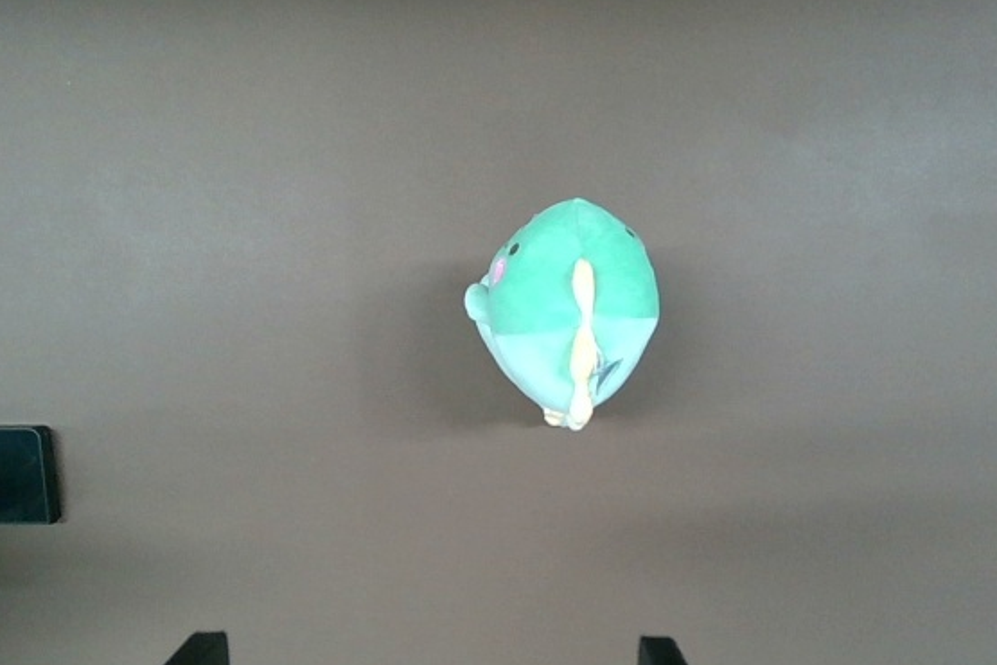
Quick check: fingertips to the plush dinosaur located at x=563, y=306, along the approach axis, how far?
23.8 cm
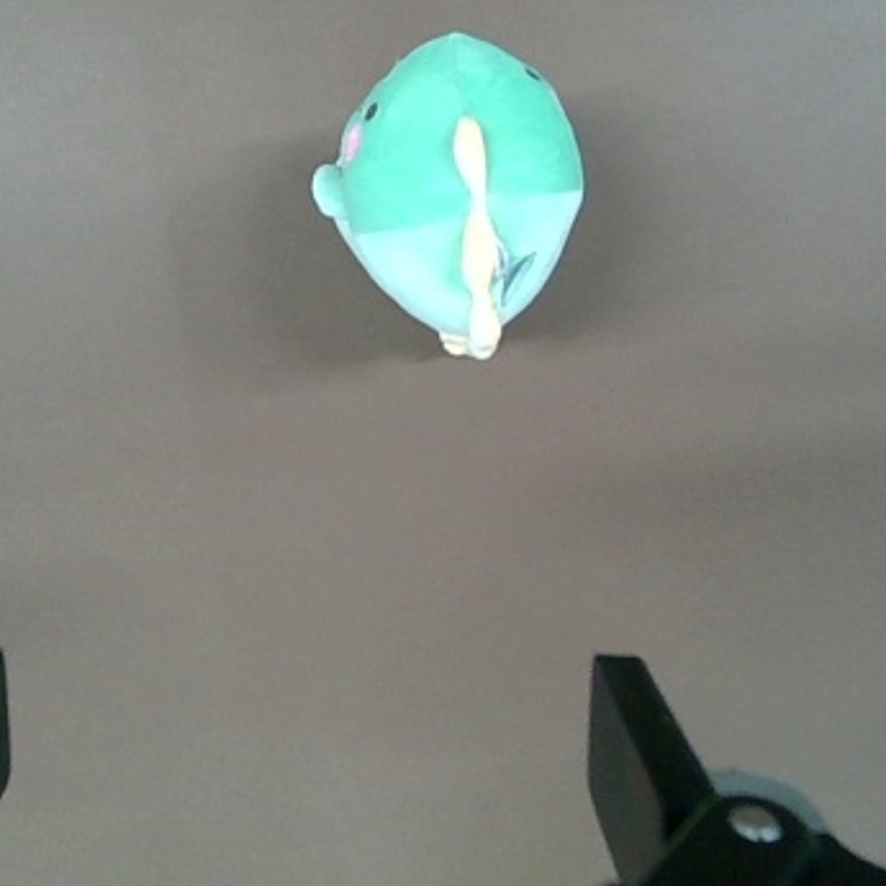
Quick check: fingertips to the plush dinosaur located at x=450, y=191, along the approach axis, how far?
24.3 cm
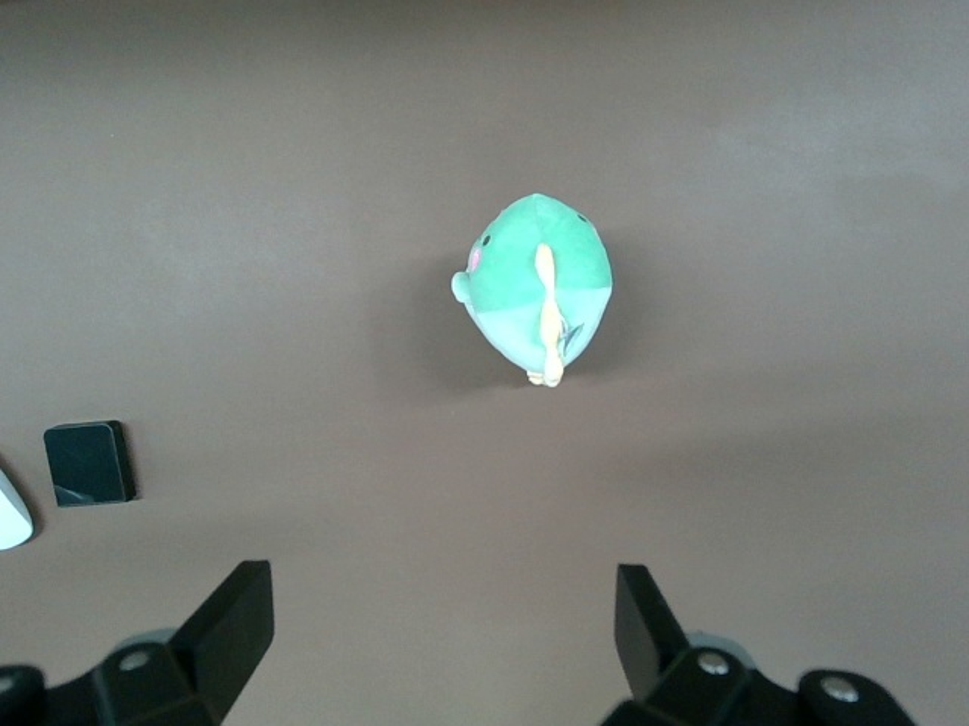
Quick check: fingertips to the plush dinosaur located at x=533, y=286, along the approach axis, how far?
24.0 cm
